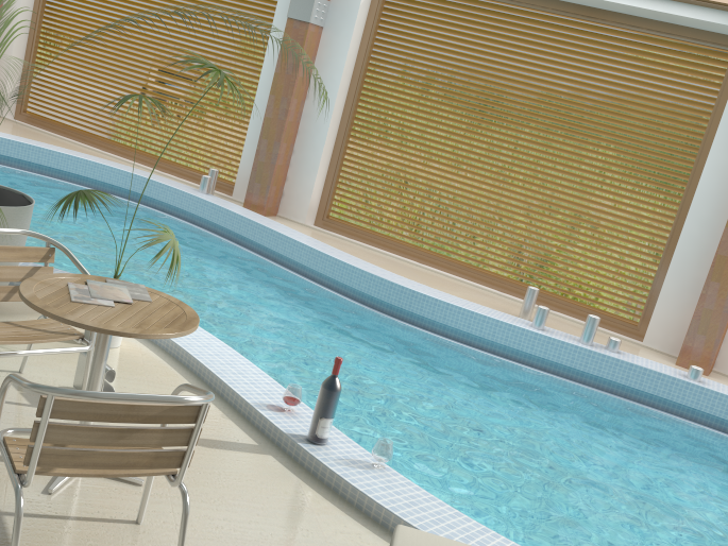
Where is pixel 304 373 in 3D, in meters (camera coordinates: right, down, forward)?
(-0.42, 0.70, 6.56)

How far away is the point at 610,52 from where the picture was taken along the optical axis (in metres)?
9.66

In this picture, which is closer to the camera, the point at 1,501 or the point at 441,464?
the point at 1,501

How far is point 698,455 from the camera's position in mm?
7155

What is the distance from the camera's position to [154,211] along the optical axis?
35.1 ft

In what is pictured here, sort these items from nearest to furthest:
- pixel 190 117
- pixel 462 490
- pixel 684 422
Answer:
pixel 462 490 → pixel 684 422 → pixel 190 117

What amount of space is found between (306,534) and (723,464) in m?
4.42

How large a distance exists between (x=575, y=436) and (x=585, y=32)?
4734mm

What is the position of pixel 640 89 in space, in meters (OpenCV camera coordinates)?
(2.75, -1.83, 9.55)

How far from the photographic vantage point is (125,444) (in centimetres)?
294

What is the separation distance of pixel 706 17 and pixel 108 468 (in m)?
7.65

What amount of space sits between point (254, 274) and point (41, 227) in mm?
2004

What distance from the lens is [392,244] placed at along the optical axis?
34.9 feet

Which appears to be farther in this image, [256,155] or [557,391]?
[256,155]

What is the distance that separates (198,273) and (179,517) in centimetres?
501

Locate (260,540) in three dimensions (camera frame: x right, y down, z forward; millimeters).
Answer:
(-402, 1043, 3637)

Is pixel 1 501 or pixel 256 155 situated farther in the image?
pixel 256 155

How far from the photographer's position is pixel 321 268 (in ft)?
30.3

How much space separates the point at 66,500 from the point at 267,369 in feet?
9.68

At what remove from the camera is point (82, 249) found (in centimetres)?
825

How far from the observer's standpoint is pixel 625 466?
254 inches

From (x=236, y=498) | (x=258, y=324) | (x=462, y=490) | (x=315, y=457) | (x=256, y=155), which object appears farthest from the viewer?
(x=256, y=155)

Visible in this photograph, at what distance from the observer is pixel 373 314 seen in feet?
28.6
